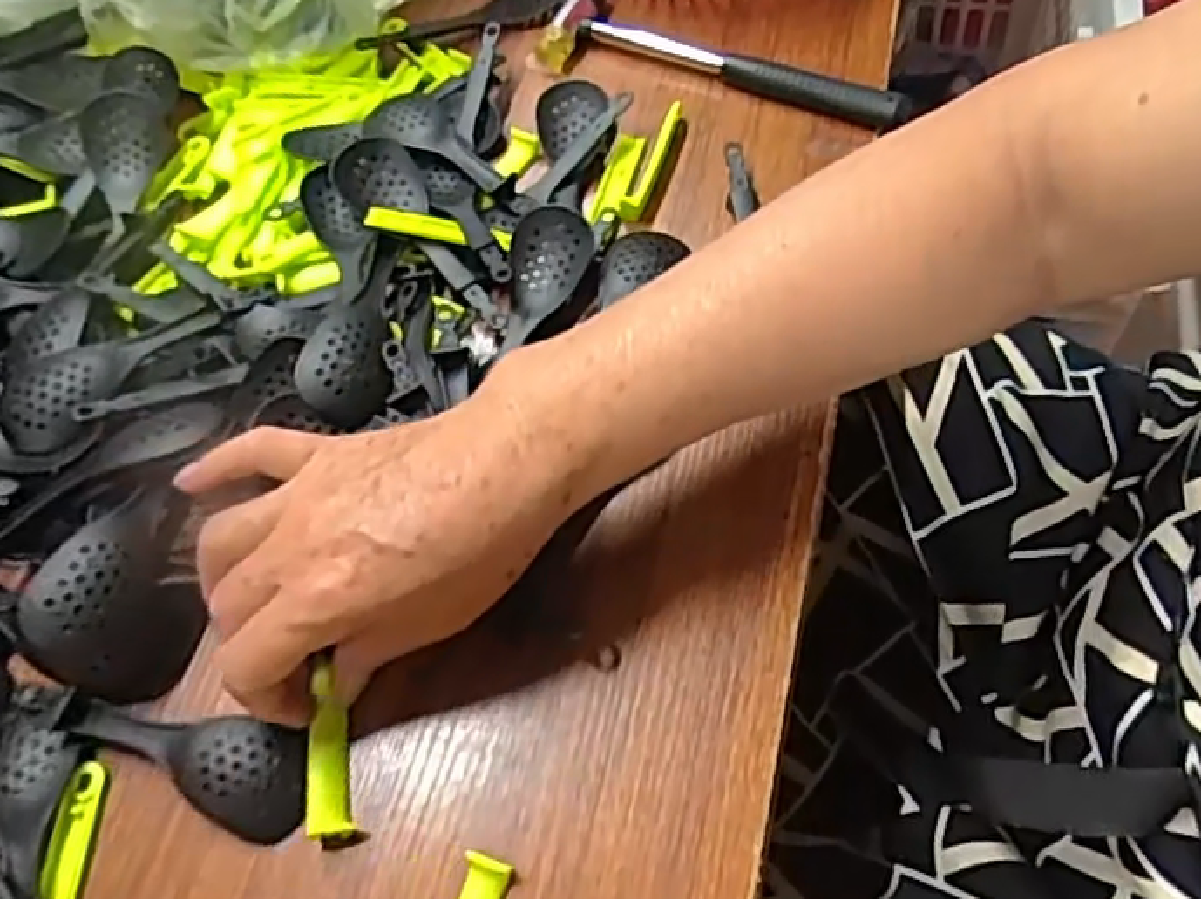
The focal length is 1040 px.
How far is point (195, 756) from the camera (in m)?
0.389
